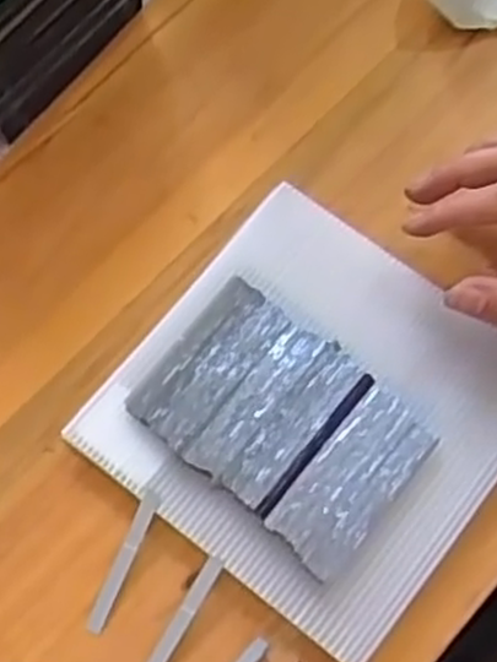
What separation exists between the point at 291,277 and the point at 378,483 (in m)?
0.10

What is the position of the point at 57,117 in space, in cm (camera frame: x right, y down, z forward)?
(-9.5, -10.5, 47.4)

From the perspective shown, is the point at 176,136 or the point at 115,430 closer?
the point at 115,430

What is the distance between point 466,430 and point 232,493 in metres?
0.10

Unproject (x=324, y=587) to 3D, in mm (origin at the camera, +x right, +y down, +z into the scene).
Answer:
(31, 106, 396)

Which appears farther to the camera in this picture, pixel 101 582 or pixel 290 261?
pixel 290 261

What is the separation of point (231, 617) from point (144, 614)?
0.121ft

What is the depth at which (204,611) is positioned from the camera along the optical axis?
40.2 cm

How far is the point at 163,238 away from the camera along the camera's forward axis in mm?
464

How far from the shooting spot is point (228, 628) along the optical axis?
0.40 meters

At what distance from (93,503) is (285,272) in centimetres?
13.5

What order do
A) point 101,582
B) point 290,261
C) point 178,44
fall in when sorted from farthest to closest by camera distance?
1. point 178,44
2. point 290,261
3. point 101,582

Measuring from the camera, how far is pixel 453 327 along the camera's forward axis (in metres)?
0.44

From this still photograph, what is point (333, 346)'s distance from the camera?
1.405 feet

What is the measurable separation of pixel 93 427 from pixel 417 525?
14.5 cm

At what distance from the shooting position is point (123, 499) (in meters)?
0.42

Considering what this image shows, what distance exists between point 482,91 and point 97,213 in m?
0.20

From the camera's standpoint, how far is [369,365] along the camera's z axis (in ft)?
1.40

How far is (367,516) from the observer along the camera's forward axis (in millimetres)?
404

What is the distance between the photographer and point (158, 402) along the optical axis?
0.42 m

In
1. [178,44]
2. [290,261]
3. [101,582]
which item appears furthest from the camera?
[178,44]

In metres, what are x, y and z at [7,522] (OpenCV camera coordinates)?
(-0.106, 0.085, 0.418)

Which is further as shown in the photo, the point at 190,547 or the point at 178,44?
the point at 178,44
